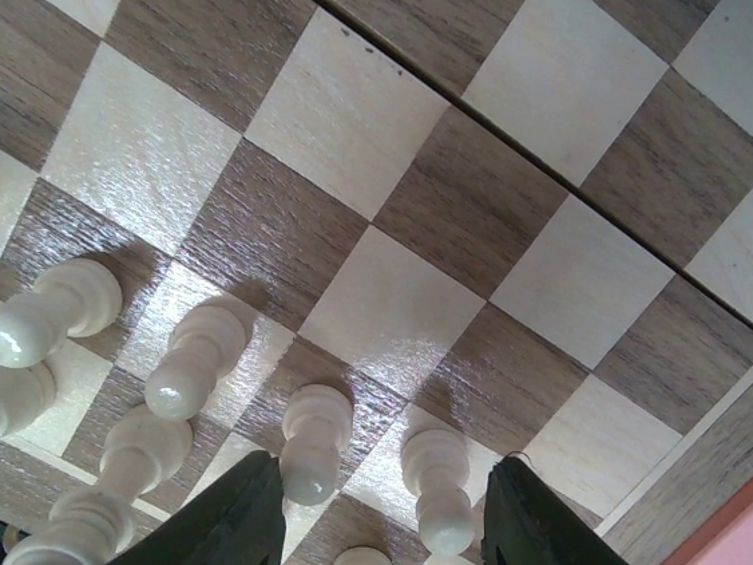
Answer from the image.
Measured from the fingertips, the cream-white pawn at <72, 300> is 7.0 centimeters away.
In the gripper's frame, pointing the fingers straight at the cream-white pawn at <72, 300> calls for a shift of 6.2 centimeters to the left and 2.8 centimeters up.
